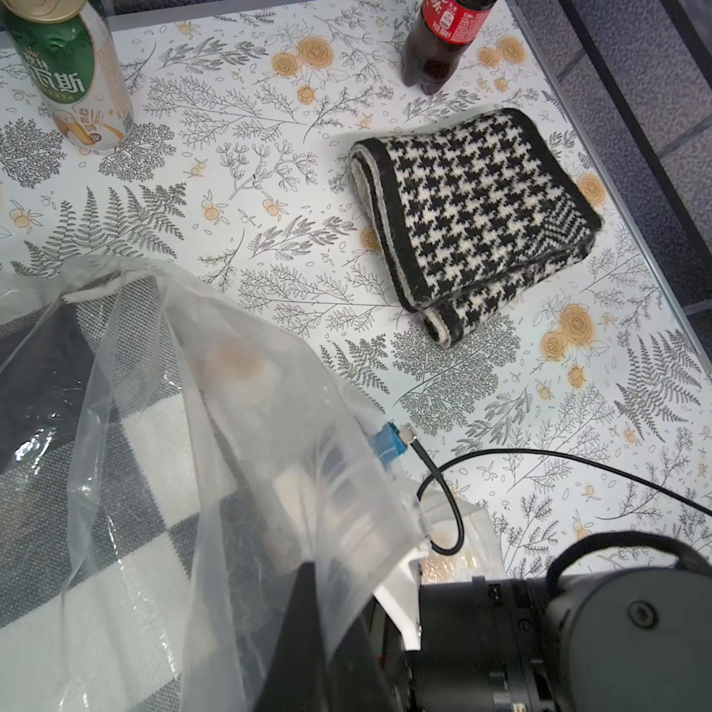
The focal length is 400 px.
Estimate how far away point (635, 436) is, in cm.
42.4
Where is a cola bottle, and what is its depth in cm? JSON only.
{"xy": [434, 45], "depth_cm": 40.3}
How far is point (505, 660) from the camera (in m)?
0.166
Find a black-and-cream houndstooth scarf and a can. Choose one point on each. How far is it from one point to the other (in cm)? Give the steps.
Black-and-cream houndstooth scarf: at (482, 218), depth ≈ 38.2 cm
Can: at (58, 31), depth ≈ 25.7 cm
Offset across the image ≈ 33.3 cm
Depth offset = 38.2 - 25.7 = 12.5 cm
Distance = √(offset across the image² + depth offset²) = √(33.3² + 12.5²) = 35.6 cm
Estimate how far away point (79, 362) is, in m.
0.297
